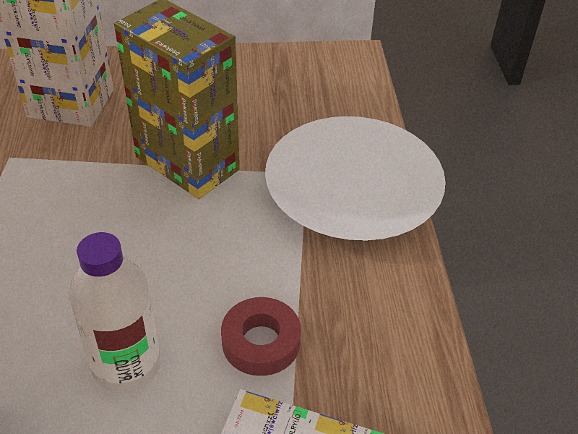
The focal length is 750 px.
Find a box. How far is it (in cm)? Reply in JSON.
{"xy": [180, 95], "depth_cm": 67.5}
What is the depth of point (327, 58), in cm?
93.7
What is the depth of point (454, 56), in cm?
213.6
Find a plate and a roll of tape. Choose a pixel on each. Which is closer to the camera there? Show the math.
Plate: at (355, 178), depth ≈ 78.3 cm
Roll of tape: at (265, 354), depth ≈ 61.5 cm
Depths: 61.5 < 78.3
Answer: roll of tape
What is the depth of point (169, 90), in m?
0.684
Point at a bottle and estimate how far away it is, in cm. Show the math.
Location: (114, 315)
Edges: (77, 323), (150, 301)
Apparent size = √((150 − 77)² + (323 − 301)²) = 76 px
True size ≈ 5.5 cm
Depth = focal length × true size ÷ apparent size = 750 × 5.5 ÷ 76 = 54.3 cm
